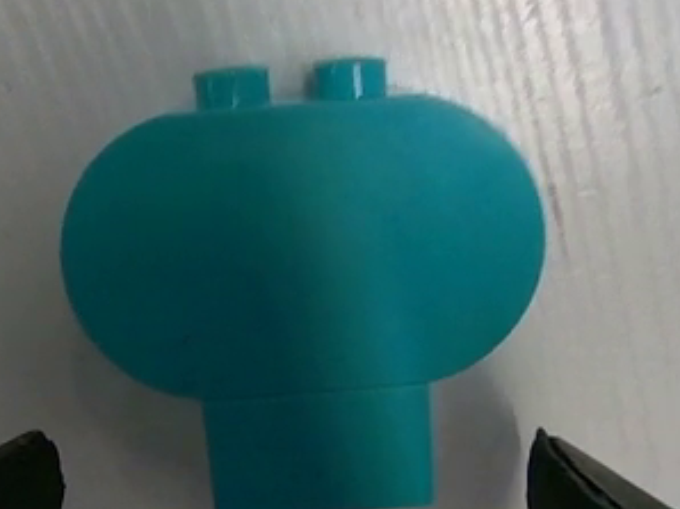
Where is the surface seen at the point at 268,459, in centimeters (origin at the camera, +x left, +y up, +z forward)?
(1.0, -2.9, 12.2)

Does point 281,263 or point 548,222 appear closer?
point 281,263

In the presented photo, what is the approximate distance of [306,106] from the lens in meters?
0.112

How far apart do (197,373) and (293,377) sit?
13 millimetres

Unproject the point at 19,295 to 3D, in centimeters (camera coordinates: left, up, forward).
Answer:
(5.3, -0.7, 14.8)

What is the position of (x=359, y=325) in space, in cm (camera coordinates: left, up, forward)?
(-0.3, -0.9, 11.7)

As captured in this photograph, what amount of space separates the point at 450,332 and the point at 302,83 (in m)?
0.048

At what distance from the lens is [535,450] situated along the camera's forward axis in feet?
0.475

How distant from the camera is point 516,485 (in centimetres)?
15.9

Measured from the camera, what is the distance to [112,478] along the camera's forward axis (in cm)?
15.6

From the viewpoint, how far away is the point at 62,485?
0.484 feet

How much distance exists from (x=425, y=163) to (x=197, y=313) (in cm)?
3.5

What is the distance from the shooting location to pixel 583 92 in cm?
14.4

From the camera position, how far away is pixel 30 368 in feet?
0.496

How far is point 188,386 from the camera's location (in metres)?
0.118

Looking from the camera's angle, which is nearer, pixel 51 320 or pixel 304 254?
pixel 304 254

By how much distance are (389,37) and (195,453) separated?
77 millimetres

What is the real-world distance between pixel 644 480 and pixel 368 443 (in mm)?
66

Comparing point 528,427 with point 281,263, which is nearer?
point 281,263

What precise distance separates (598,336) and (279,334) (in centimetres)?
6.4

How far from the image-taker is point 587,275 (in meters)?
0.151
